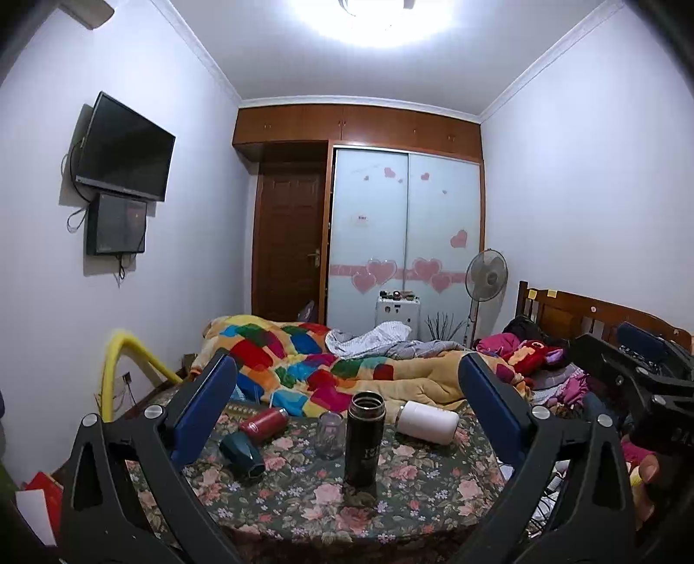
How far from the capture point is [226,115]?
2038mm

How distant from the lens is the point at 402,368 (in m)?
1.022

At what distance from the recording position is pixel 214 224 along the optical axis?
2.238m

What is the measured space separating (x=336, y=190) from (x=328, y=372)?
185.3 centimetres

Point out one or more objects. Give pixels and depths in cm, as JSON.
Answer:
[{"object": "floral table", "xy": [434, 490], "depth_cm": 37.8}]

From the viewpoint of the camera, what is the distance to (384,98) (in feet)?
7.313

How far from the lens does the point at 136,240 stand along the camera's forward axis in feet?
3.635

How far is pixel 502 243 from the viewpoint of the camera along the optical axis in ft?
6.836

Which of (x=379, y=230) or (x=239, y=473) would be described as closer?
(x=239, y=473)

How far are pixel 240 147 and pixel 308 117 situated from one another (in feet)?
2.578

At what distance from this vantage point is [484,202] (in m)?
2.381

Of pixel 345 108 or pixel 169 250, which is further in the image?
pixel 345 108

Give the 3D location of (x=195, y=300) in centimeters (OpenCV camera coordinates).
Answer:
(-127.2, 16.9, 196.9)

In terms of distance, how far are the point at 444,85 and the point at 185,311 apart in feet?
9.615

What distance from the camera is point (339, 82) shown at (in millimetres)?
1968

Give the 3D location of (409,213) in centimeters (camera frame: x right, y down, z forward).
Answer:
(58.6, -62.5, 242.8)

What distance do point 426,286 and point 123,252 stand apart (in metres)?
2.419

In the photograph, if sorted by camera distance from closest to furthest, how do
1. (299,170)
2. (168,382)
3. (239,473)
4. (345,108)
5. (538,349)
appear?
(239,473), (538,349), (168,382), (345,108), (299,170)
